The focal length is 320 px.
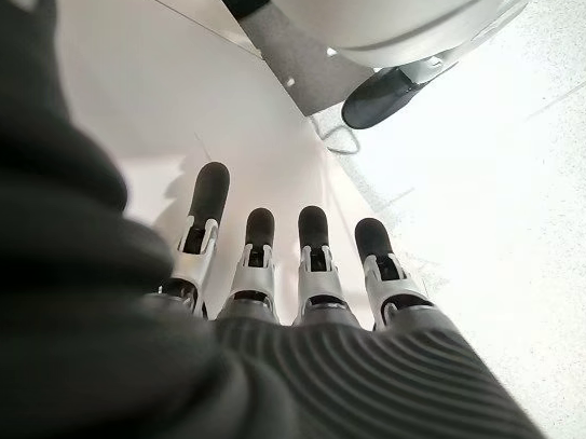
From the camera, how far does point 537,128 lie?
1.623 ft

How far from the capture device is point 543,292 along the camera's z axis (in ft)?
1.794

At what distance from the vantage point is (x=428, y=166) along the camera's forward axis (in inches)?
21.35

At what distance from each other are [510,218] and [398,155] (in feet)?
0.650

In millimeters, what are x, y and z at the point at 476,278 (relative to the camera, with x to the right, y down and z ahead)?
(309, 101, 568)

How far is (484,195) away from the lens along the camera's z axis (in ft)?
1.758

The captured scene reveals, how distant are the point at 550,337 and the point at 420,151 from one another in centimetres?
37.9

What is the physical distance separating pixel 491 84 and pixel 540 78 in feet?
0.195

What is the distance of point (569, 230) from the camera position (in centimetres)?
51.7

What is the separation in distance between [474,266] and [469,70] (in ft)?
1.015

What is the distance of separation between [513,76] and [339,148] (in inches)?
10.13

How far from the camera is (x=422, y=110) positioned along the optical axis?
522 millimetres

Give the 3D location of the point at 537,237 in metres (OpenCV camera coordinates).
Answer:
(0.380, 0.029, 0.532)

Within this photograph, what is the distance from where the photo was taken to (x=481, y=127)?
0.511m

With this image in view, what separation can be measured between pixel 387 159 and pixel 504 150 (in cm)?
16.4

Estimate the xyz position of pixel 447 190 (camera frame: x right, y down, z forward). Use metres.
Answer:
(0.249, -0.047, 0.545)

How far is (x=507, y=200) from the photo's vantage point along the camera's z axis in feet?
1.739

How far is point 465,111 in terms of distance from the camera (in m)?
0.510
